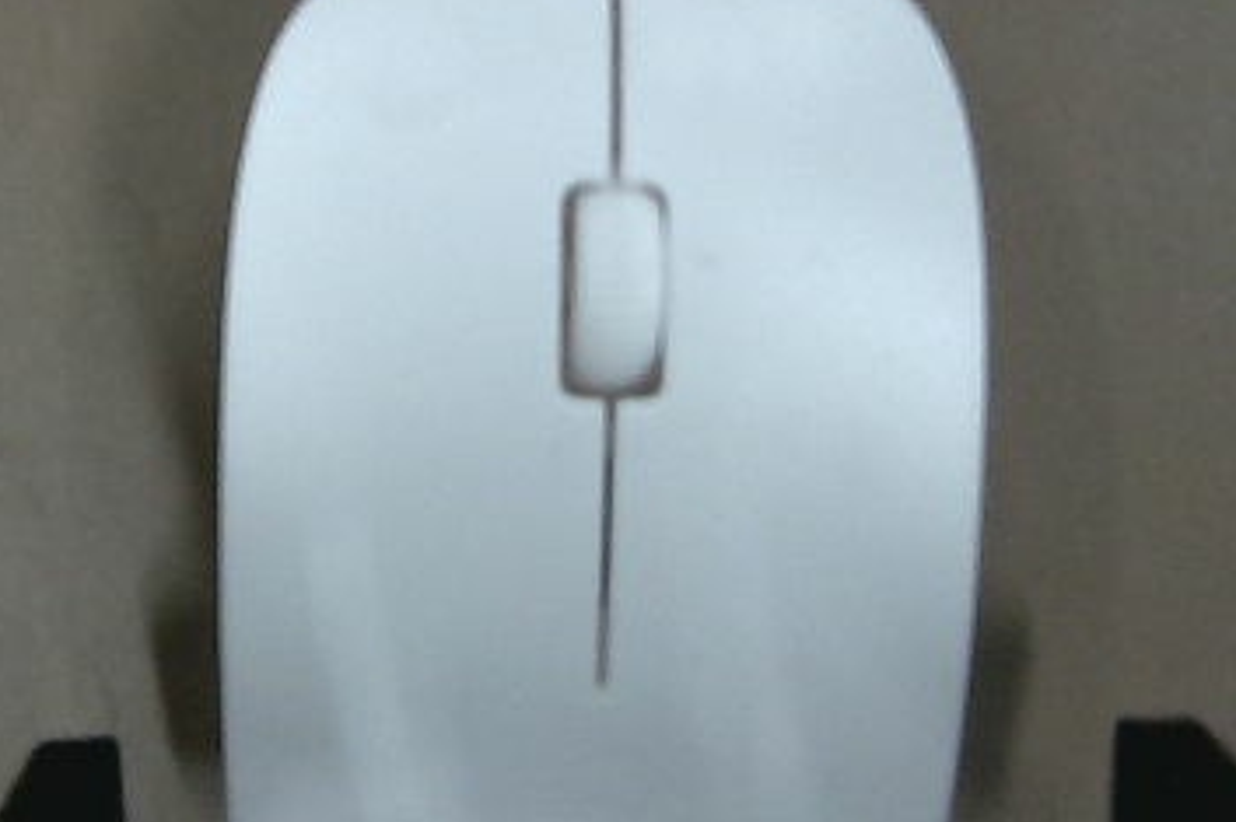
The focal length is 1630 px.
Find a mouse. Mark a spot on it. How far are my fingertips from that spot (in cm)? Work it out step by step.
Where the fingertips would meet: pixel (606, 764), depth ≈ 16.0 cm
Mouse: pixel (607, 267), depth ≈ 11.8 cm
Ahead = object depth − fingertip depth = 11.8 − 16.0 = -4.2 cm
Right of the fingertips ≈ -0.3 cm
Down from the fingertips ≈ -5.1 cm
Straight-line distance = √(ahead² + right² + down²) = √((-4.2)² + (-0.3)² + (-5.1)²) = 6.6 cm
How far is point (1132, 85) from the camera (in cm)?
13.6
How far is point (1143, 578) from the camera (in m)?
0.148
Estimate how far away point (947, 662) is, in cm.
12.5
